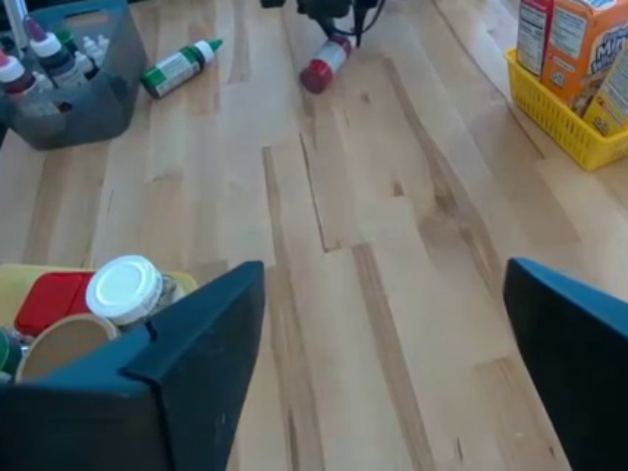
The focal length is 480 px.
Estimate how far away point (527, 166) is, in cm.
46.6
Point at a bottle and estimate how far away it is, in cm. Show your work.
Position in the image: (185, 62)
Edges: (145, 89), (221, 40)
Span in the image = √((221 - 145)² + (89 - 40)²) = 90 px
Real span ≈ 12.2 cm
Distance = focal length × real span / span in the image = 480 × 12.2 / 90 = 65.1 cm
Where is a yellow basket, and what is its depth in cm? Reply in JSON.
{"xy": [593, 148], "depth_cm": 42.6}
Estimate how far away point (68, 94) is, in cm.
50.5
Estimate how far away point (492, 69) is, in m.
0.56
